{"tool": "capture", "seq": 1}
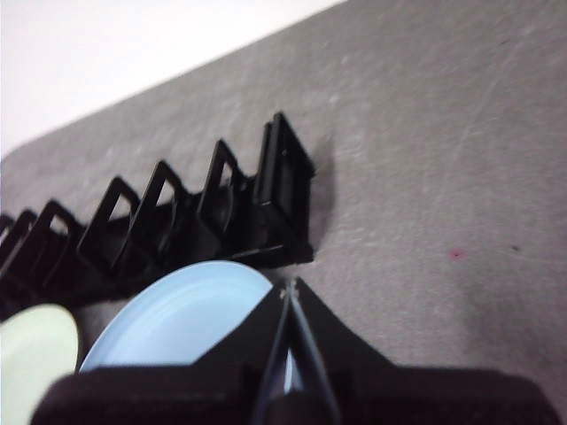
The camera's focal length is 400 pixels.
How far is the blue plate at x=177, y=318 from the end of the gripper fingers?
Roughly 26.2 cm
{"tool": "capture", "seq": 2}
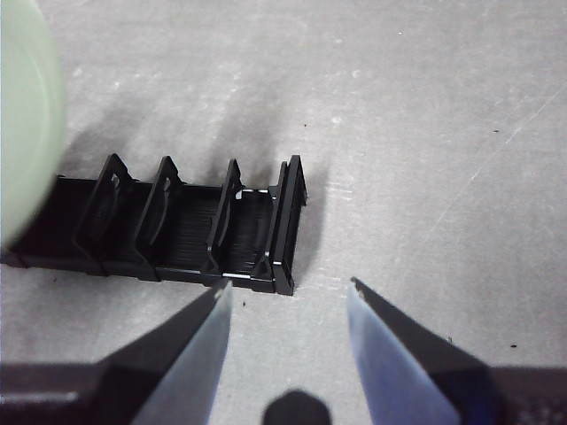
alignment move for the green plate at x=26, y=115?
Left 16.8 cm / up 3.7 cm
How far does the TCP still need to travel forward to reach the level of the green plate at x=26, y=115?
Roughly 15.6 cm
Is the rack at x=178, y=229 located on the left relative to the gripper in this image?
Yes
